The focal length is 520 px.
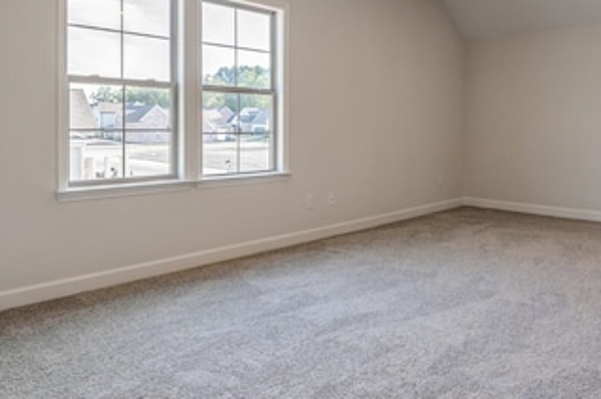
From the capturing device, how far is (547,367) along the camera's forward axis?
2.66 m

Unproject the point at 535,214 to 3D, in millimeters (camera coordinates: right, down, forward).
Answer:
(2978, 155, 6746)

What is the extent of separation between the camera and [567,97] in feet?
20.9

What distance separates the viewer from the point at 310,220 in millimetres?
5099

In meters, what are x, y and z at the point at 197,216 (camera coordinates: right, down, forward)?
(-0.82, 0.12, 4.15)

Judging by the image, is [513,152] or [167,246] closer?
[167,246]

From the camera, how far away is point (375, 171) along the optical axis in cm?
578

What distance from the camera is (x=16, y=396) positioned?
7.54 feet

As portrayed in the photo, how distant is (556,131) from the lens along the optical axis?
21.3 feet

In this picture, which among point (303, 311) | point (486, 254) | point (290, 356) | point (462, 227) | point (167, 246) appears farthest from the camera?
point (462, 227)

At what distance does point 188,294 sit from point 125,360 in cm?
95

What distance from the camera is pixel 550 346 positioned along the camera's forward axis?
2.89 meters

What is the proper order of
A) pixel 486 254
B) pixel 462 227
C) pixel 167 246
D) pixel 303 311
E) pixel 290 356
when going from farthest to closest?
pixel 462 227 > pixel 486 254 > pixel 167 246 > pixel 303 311 > pixel 290 356

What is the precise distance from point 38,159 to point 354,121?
3.18 metres

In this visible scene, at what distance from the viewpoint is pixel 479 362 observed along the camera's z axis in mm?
2708

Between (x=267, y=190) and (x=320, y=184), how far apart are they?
2.29 ft

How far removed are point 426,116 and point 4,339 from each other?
16.8ft

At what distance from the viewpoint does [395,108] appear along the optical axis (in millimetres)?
5950

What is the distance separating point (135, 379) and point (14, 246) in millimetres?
1362

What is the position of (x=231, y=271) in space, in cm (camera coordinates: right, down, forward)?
(-54, 53, 409)

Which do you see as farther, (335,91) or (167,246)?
(335,91)

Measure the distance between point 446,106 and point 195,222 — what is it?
412 cm

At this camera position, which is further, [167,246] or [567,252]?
[567,252]
